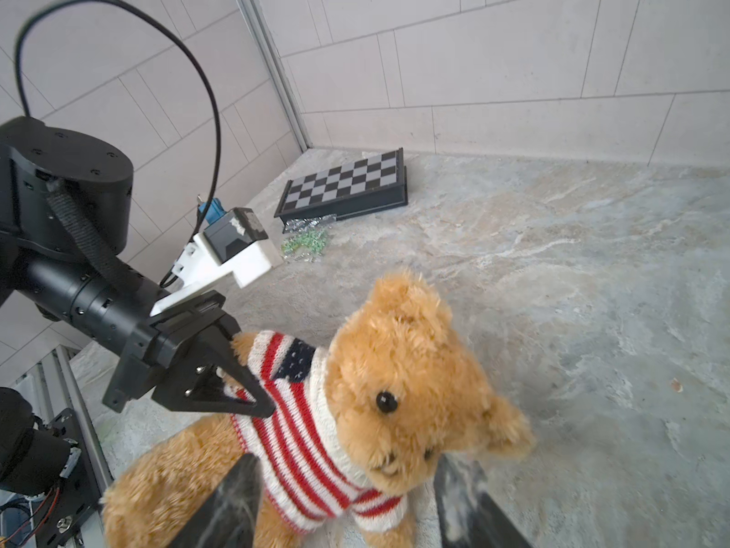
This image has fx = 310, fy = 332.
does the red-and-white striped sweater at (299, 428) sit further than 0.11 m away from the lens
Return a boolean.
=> True
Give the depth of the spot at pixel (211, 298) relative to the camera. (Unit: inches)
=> 10.2 in
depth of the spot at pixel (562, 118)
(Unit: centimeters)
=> 50.8 cm
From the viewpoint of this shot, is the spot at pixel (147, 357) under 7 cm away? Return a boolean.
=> False
